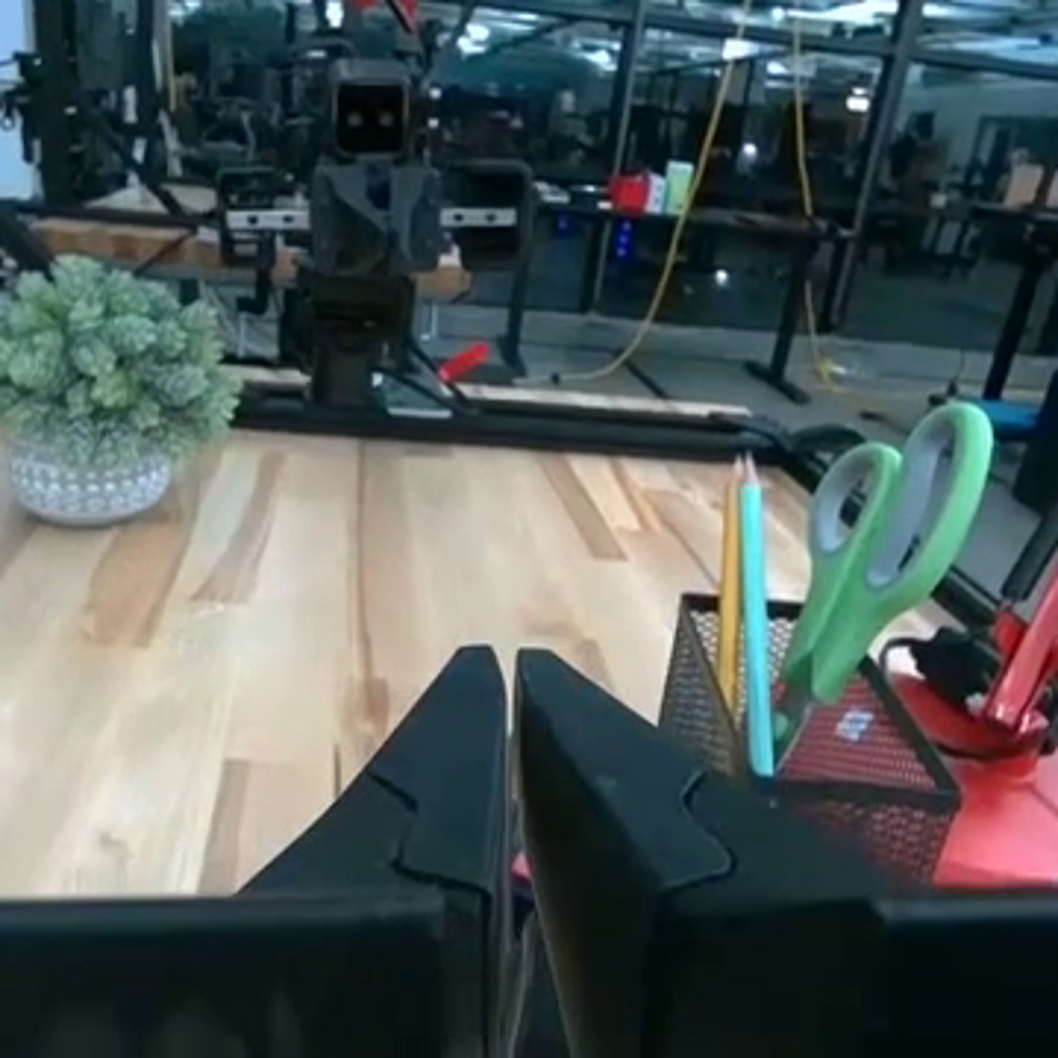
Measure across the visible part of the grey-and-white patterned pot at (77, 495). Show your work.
Physical size ≈ 8.2 cm
Opposite edges: (9, 477), (160, 496)
Apparent size = √((160 - 9)² + (496 - 477)²) = 152 px
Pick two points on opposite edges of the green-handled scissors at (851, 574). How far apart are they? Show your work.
Physical size ≈ 10.3 cm
Opposite edges: (780, 681), (966, 403)
Apparent size = √((966 - 780)² + (681 - 403)²) = 334 px
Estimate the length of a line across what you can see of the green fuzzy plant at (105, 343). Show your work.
Physical size ≈ 10.8 cm
Opposite edges: (61, 458), (131, 277)
Apparent size = √((131 - 61)² + (458 - 277)²) = 194 px
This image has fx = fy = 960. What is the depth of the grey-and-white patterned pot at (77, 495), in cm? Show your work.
Distance from the camera = focal length · physical size / apparent size = 960 · 8.2 / 152 = 51.8 cm
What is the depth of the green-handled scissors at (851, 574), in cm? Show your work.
Distance from the camera = focal length · physical size / apparent size = 960 · 10.3 / 334 = 29.6 cm
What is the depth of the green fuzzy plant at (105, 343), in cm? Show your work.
Distance from the camera = focal length · physical size / apparent size = 960 · 10.8 / 194 = 53.4 cm
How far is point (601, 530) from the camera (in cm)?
64.0
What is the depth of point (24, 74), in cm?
219.9
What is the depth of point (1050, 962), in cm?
3.6
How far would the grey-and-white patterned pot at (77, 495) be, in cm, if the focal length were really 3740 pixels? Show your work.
Distance from the camera = focal length · physical size / apparent size = 3740 · 8.2 / 152 = 201.8 cm
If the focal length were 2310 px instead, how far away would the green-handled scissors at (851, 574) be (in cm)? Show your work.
Distance from the camera = focal length · physical size / apparent size = 2310 · 10.3 / 334 = 71.2 cm
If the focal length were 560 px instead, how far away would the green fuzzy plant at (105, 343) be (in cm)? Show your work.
Distance from the camera = focal length · physical size / apparent size = 560 · 10.8 / 194 = 31.2 cm
